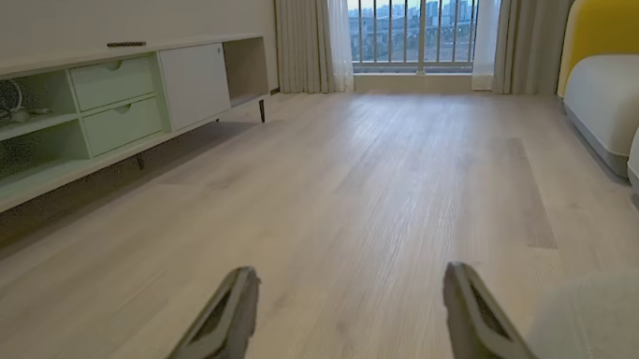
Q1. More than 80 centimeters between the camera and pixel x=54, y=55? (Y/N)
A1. Y.

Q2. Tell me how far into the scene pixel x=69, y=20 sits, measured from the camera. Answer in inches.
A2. Looks like 73.8 inches.

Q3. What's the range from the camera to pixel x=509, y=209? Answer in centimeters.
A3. It's about 147.3 centimeters away.

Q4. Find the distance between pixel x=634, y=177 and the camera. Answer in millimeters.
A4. It's 1405 millimeters away.

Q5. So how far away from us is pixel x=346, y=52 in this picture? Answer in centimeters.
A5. The camera is 374.7 centimeters from pixel x=346, y=52.

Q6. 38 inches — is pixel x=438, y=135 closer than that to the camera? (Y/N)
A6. N.

